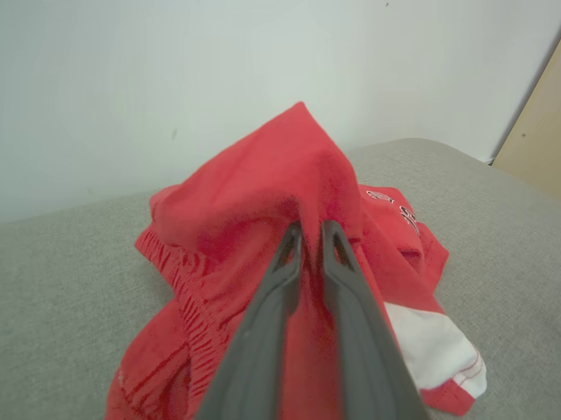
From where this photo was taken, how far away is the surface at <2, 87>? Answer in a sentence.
From where the picture was taken, the surface at <2, 87> is about 32 cm away.
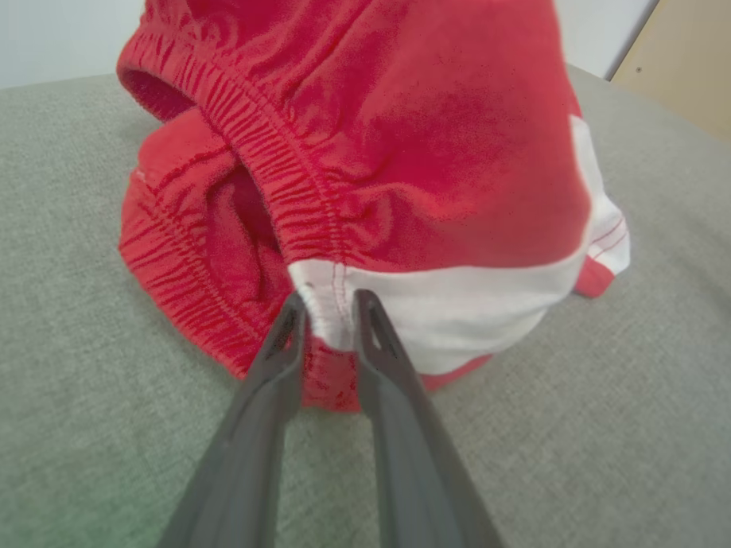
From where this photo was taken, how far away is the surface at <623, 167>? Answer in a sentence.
From where the picture was taken, the surface at <623, 167> is about 30 cm away.
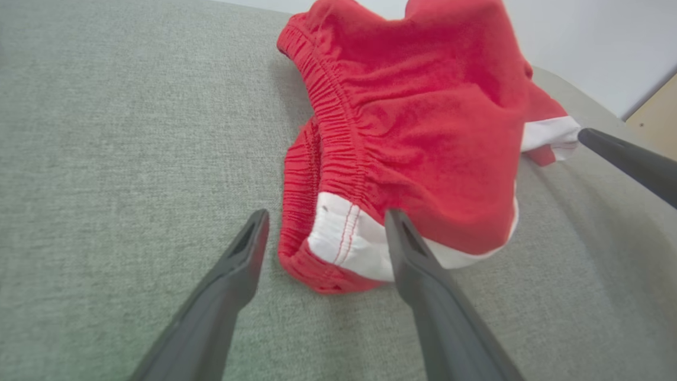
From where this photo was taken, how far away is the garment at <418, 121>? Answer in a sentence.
From where the picture was taken, the garment at <418, 121> is about 13 cm away.
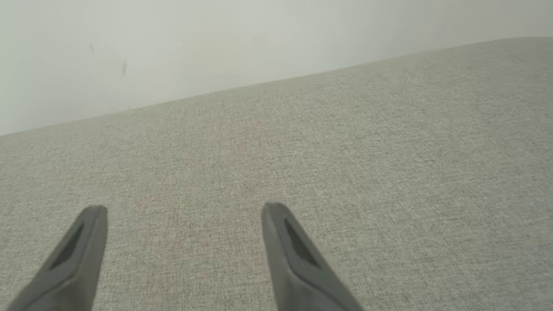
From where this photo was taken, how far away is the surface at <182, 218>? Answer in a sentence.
From where the picture was taken, the surface at <182, 218> is about 21 cm away.
